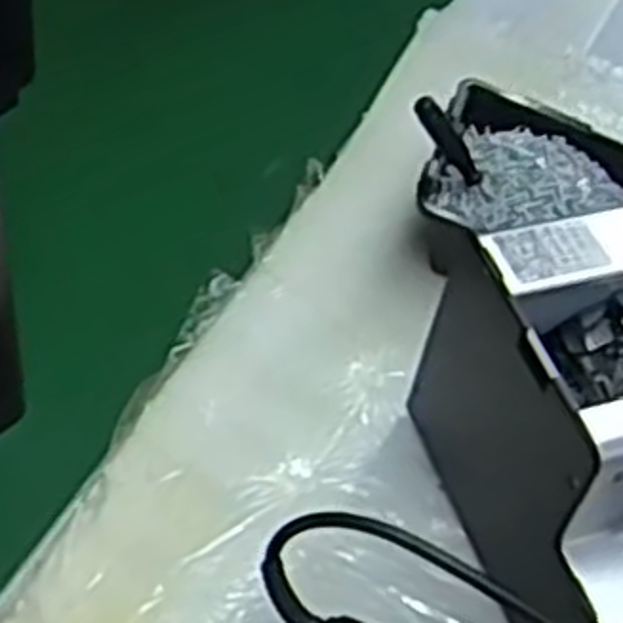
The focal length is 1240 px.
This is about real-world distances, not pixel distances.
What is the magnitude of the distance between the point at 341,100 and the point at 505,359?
0.36 meters

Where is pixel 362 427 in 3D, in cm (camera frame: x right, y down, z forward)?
(2.7, 6.0, 64.6)

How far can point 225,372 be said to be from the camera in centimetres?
65.9

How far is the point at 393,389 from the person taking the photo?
66.0cm

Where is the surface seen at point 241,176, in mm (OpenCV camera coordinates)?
(-45, -87, 787)

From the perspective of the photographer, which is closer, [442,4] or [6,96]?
[6,96]

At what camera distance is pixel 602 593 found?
540mm

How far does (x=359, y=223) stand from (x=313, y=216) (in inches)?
1.13

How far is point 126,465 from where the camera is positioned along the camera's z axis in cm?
61.2

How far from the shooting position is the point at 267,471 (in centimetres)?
62.3

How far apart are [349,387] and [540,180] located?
0.16 meters

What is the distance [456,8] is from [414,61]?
64mm

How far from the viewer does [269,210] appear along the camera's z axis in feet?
2.49

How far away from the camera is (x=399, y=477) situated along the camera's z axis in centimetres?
63.0

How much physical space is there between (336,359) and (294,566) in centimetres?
13.0

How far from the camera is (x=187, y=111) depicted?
0.85 meters

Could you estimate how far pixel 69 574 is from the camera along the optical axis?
57.1 cm

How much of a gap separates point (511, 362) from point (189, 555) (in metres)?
0.18

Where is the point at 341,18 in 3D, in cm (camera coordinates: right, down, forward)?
(2.3, -22.6, 94.5)

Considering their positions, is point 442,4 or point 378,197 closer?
point 378,197
